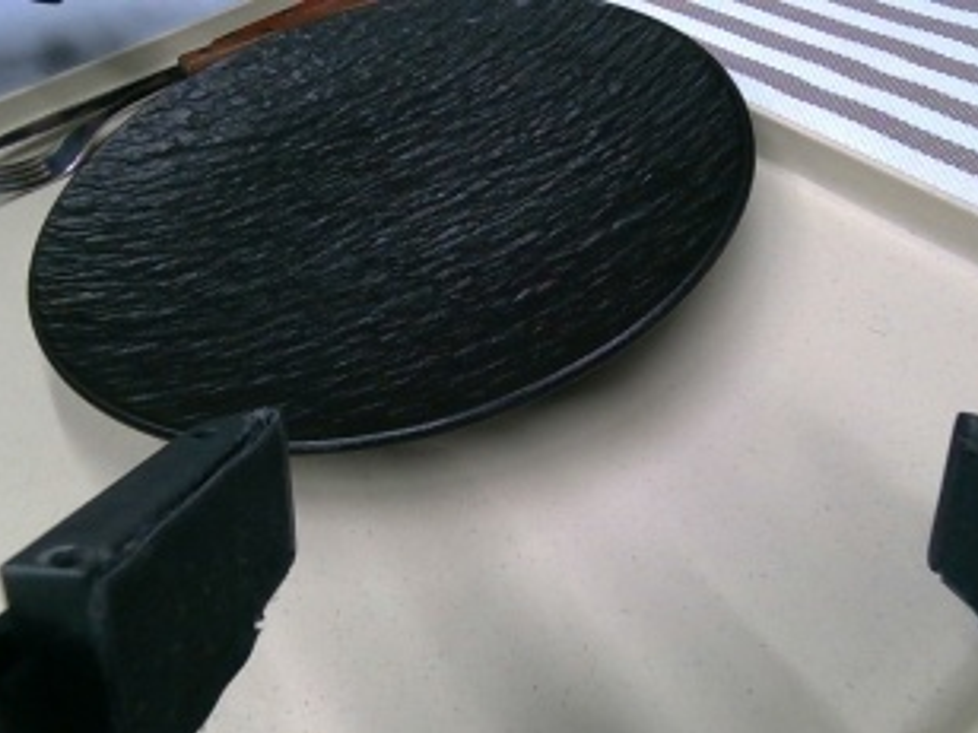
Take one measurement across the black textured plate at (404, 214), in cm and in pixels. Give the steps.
Physical span ≈ 20.2 cm
Opposite edges: (42, 339), (744, 105)
Span in pixels = √((744 − 42)² + (339 − 105)²) = 740 px
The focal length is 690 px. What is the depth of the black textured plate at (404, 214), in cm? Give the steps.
Distance from the camera = focal length × physical span ÷ span in pixels = 690 × 20.2 ÷ 740 = 18.8 cm
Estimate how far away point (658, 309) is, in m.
0.16
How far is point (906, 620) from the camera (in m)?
0.13
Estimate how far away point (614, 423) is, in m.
0.16
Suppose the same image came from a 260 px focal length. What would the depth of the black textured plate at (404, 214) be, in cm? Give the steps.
Distance from the camera = focal length × physical span ÷ span in pixels = 260 × 20.2 ÷ 740 = 7.1 cm
